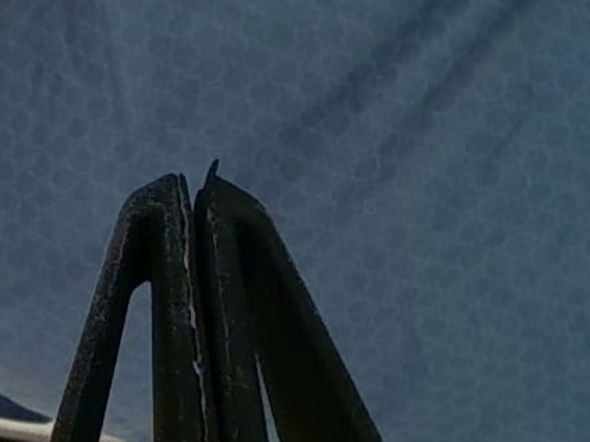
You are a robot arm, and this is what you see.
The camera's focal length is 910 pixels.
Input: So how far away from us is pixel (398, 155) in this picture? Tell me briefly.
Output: Roughly 24.7 cm.
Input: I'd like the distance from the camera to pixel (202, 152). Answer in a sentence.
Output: It's roughly 24.9 cm from the lens.
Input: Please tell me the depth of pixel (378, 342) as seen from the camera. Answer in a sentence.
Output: I'd estimate 26.7 cm.
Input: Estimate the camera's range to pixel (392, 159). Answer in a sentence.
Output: I'd estimate 24.7 cm.
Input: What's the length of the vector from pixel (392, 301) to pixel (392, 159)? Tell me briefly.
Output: Straight line: 4.1 cm.
